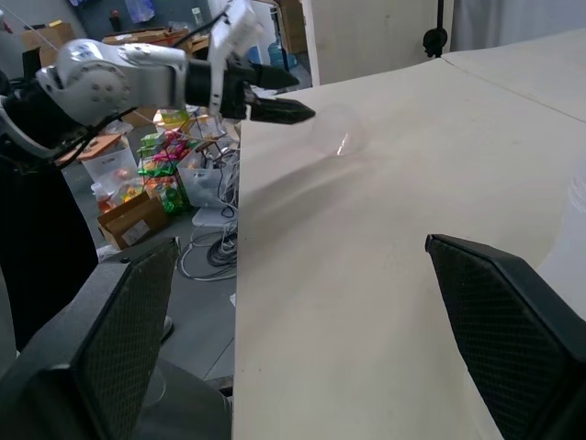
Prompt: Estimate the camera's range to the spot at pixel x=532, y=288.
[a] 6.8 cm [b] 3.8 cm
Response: a

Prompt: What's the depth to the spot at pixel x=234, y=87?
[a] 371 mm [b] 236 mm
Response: a

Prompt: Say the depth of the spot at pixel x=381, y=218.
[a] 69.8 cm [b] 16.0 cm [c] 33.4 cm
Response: c

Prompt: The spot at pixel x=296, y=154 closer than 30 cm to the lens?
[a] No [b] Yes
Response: a

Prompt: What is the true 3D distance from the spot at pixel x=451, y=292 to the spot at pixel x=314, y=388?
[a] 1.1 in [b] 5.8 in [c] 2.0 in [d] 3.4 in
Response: b

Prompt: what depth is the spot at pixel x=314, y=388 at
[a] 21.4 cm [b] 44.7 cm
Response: a

